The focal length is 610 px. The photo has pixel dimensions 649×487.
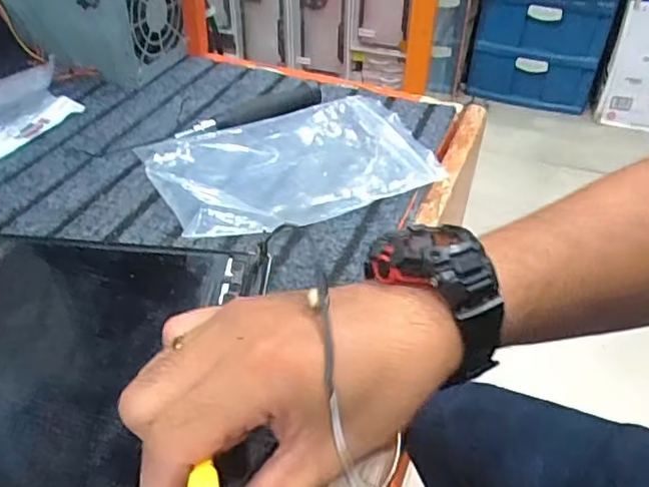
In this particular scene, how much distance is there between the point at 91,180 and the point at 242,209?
0.391ft

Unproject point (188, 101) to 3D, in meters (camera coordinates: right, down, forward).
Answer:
(-0.116, -0.121, 0.514)

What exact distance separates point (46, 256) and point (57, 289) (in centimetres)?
2.9

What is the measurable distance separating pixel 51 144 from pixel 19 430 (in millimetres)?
261

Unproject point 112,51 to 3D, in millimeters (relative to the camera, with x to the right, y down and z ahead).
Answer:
(-185, -167, 523)

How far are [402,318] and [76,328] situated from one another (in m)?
0.177

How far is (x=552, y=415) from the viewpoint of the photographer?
62.0cm

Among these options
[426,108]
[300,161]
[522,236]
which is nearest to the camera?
[522,236]

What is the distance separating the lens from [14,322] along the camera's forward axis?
316 millimetres

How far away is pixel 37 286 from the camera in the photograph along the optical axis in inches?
13.09

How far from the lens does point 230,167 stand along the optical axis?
0.436 meters

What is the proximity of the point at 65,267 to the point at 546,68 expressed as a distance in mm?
2108

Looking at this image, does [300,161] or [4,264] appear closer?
[4,264]

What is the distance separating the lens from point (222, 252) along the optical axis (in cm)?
36.4

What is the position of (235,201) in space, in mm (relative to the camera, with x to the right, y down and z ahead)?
(-58, -27, 397)

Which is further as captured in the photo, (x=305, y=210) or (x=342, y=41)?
(x=342, y=41)

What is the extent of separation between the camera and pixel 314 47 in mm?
1075

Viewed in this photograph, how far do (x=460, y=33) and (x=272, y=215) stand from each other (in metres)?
1.882

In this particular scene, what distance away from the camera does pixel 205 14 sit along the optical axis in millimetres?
585

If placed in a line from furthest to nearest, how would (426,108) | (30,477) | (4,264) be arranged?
(426,108)
(4,264)
(30,477)

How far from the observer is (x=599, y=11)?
6.506ft

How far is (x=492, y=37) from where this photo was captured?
2106mm
